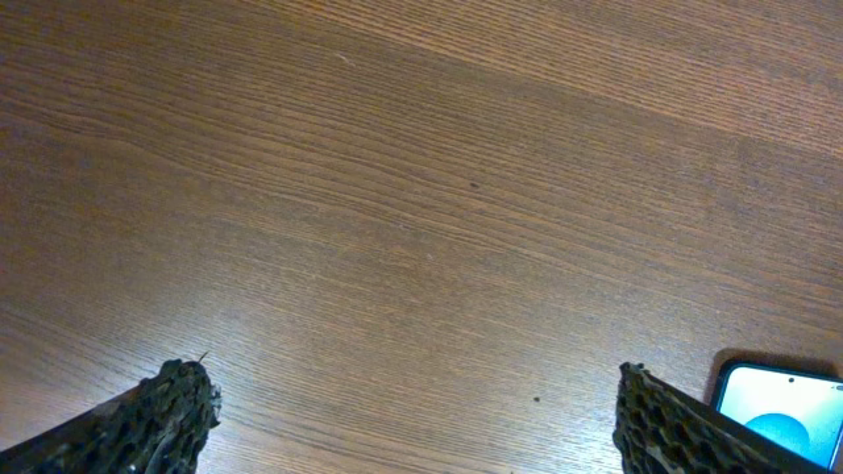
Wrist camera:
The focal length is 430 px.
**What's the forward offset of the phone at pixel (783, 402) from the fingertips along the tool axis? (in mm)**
It's 124 mm.

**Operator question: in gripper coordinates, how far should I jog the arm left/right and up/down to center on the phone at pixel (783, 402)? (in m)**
It's 0.227 m right and 0.138 m down in the gripper's frame.

